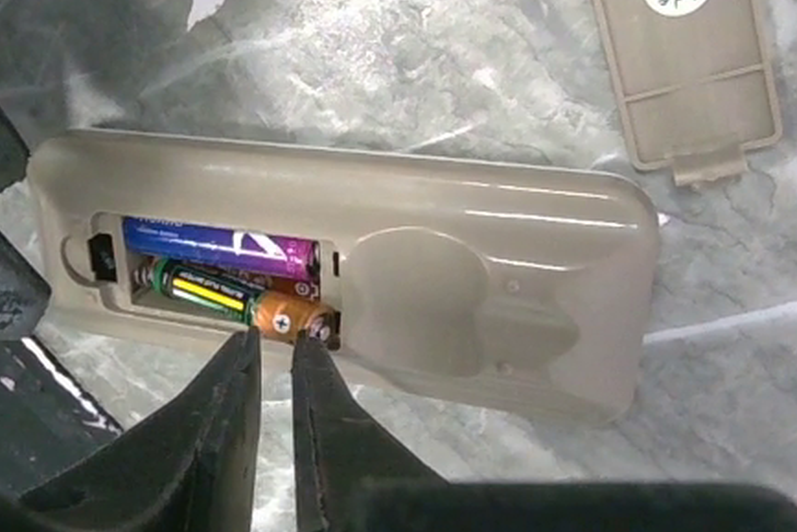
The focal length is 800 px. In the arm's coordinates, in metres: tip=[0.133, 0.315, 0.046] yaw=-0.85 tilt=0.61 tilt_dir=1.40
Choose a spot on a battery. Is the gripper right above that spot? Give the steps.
Battery: at (282, 256)
Where the gripper would land: (302, 319)
Offset right in the image ≈ -0.005 m
Offset up in the image ≈ 0.012 m
Image right, in the arm's axes = (cos(yaw), sin(yaw)) = (cos(-0.85), sin(-0.85)) = (0.660, -0.751)
Image up, in the arm's axes = (-sin(yaw), cos(yaw)) = (0.751, 0.660)
Move = offset right × image right + offset up × image up = -0.005 × (0.660, -0.751) + 0.012 × (0.751, 0.660) = (0.006, 0.012) m
Goal = tip + move = (0.133, 0.315) + (0.006, 0.012) = (0.139, 0.327) m
Distance to move = √(0.006² + 0.012²) = 0.013 m
Lined up (within 0.02 m)? 0.013 < 0.02, so yes
